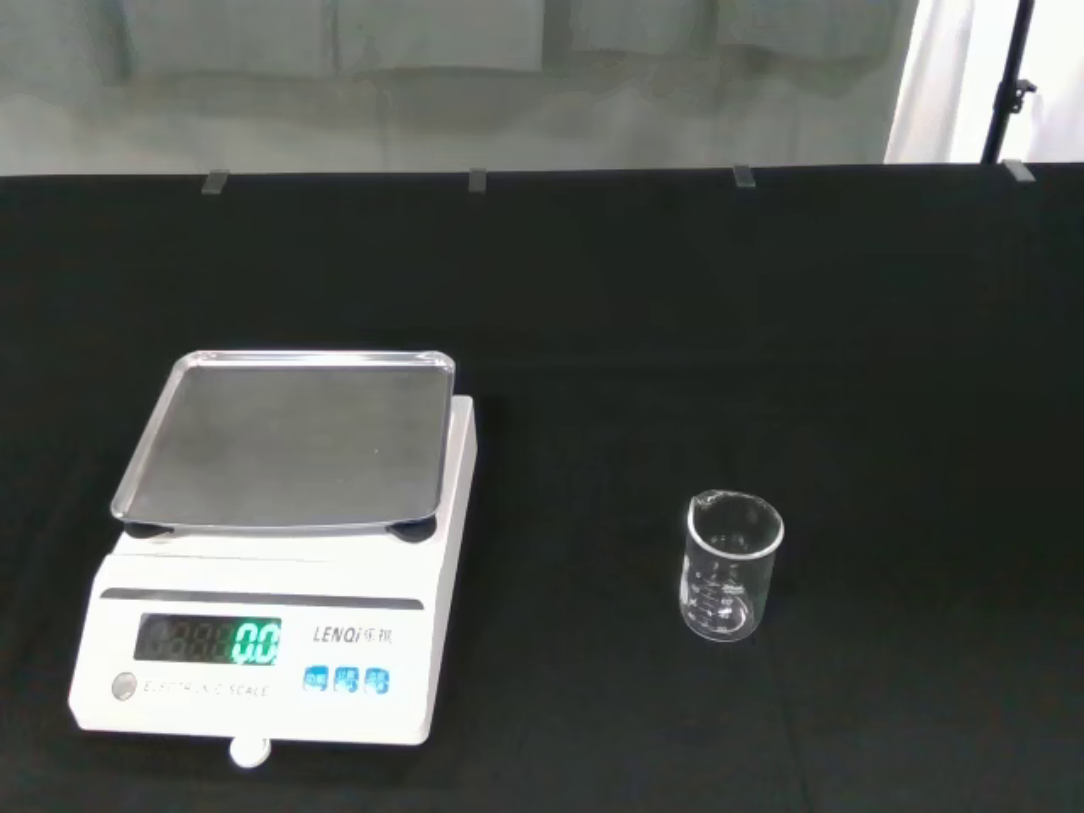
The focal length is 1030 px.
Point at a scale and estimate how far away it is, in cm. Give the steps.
Pixel: (288, 541)
Edge pixels: (125, 523), (454, 579)
Span in pixels = sqrt((454 - 125)**2 + (579 - 523)**2) = 334 px
Real span ~ 18.7 cm
Distance from the camera = focal length * real span / span in pixels = 1030 * 18.7 / 334 = 57.7 cm
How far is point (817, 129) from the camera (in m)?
1.059
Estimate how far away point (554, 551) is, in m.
0.661
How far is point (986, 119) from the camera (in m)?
1.221
